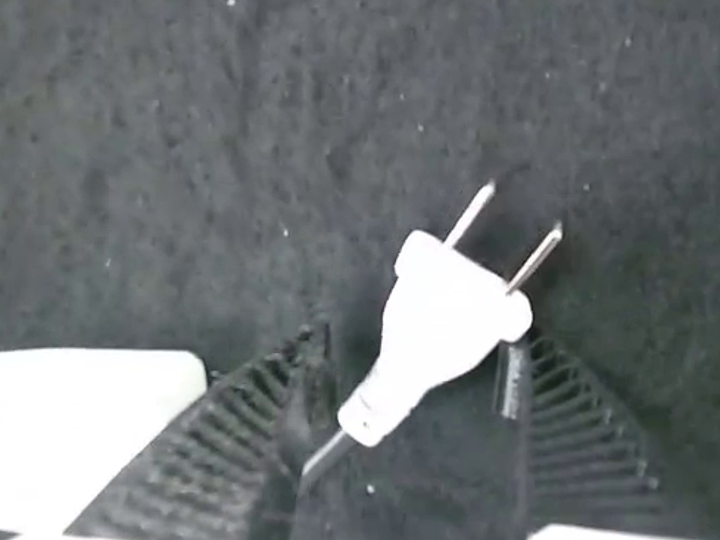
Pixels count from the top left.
The spot at (405, 127) lies at roughly 11.5 centimetres from the camera.
As the crow flies, the two-prong plug at (439, 312) to the spot at (641, 50) is 5.3 centimetres.
The two-prong plug at (439, 312) lies at roughly 11.0 centimetres from the camera.
The camera is separated from the spot at (632, 484) by 8.6 centimetres.
Along the camera's viewing axis, the spot at (641, 162) is 10.8 centimetres out.
The scene depth at the spot at (641, 50) is 10.5 centimetres.
Along the camera's viewing axis, the spot at (670, 116) is 10.6 centimetres out.
